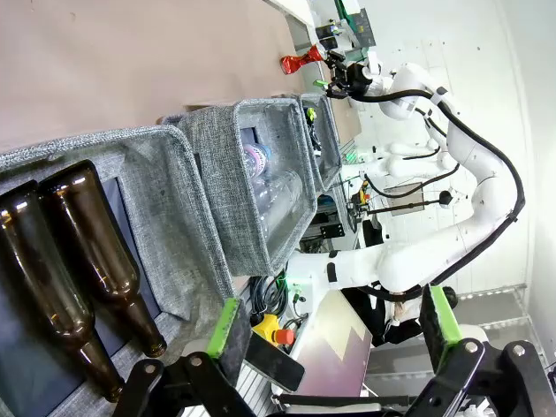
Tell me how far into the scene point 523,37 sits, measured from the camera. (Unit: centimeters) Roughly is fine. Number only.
229

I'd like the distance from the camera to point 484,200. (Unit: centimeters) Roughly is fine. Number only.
65

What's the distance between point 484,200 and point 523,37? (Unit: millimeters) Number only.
3202

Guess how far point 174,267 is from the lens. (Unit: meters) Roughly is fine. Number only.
0.34

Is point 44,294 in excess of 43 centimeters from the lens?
no

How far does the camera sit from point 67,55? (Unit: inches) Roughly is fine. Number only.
10

